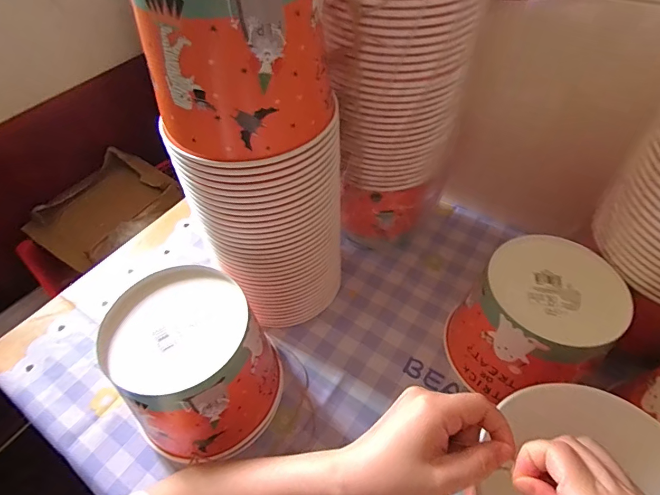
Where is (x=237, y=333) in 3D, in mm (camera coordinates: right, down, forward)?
(-81, 76, 354)

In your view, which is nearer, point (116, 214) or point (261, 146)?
point (261, 146)

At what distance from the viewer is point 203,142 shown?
1.063 feet

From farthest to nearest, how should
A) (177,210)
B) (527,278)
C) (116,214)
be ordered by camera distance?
(116,214) > (177,210) > (527,278)

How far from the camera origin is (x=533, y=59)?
3.002 ft

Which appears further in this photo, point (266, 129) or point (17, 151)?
point (17, 151)

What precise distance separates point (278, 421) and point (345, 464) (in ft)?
0.643

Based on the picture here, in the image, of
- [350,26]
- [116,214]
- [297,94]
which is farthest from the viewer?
[116,214]

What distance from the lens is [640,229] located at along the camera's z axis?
0.374 metres

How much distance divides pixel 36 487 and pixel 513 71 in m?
1.734

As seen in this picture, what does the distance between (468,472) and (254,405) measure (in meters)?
0.226

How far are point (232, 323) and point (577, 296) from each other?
1.099 ft

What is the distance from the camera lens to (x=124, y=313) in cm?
38.2

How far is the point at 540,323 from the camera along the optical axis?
375 mm

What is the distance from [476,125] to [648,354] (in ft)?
2.299

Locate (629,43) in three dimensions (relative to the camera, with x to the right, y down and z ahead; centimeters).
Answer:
(61.8, -42.2, 83.4)

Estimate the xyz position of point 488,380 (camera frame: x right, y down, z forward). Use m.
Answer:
(0.171, 0.144, 0.438)

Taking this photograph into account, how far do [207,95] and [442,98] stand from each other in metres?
0.245

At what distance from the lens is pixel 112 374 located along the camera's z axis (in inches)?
13.40

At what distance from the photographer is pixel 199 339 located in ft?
1.163

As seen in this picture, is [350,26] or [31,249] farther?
[31,249]

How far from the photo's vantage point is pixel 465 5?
0.347 meters

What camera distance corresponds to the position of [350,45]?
1.224 ft
